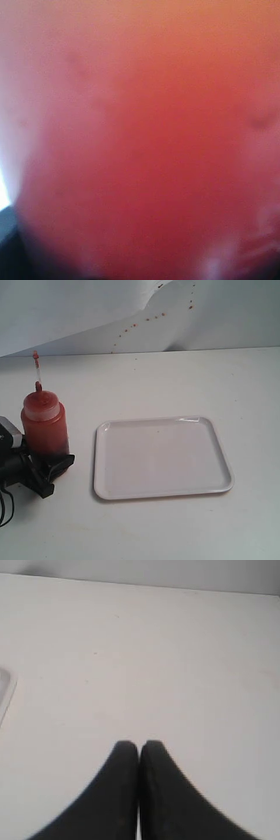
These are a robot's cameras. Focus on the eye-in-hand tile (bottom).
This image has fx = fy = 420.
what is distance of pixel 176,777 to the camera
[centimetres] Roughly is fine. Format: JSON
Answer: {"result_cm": 10}
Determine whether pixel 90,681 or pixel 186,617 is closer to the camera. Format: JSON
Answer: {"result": "pixel 90,681"}
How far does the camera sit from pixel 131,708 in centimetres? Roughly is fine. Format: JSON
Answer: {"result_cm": 43}
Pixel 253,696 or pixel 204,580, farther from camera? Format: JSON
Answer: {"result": "pixel 204,580"}
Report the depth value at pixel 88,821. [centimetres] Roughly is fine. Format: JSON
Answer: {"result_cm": 8}
